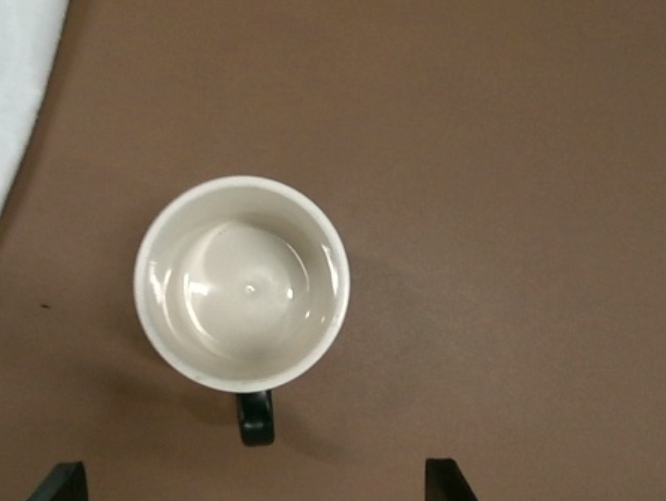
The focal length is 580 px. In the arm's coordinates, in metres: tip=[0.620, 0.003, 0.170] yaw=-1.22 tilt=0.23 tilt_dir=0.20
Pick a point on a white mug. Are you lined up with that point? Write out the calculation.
White mug: at (242, 281)
Spot straight below the gripper: (261, 414)
Error right in the image ≈ -0.012 m
Error up in the image ≈ 0.067 m
Image right, in the arm's axes = (cos(yaw), sin(yaw)) = (cos(-1.22), sin(-1.22)) = (0.344, -0.939)
Image up, in the arm's axes = (-sin(yaw), cos(yaw)) = (0.939, 0.344)
Move = error right × image right + error up × image up = -0.012 × (0.344, -0.939) + 0.067 × (0.939, 0.344) = (0.059, 0.034) m
New position = tip + move = (0.620, 0.003) + (0.059, 0.034) = (0.679, 0.037) m
Length of the move = √(0.059² + 0.034²) = 0.068 m
Lined up (within 0.02 m)? 0.068 ≥ 0.02, so no
